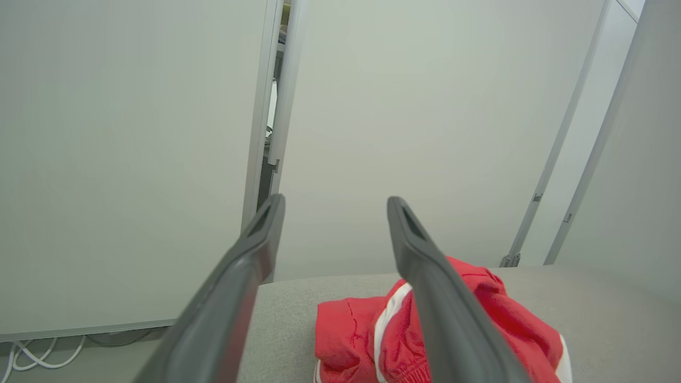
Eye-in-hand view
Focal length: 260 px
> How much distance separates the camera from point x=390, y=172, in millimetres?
About 745mm.
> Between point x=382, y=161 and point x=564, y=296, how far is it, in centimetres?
About 50.0cm.
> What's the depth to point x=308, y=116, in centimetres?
Estimated at 60.3cm.
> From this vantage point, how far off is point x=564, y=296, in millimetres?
It's roughly 513mm from the lens.
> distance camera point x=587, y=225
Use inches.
Point x=587, y=225 sits about 36.3in away.
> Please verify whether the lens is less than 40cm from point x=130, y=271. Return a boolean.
false
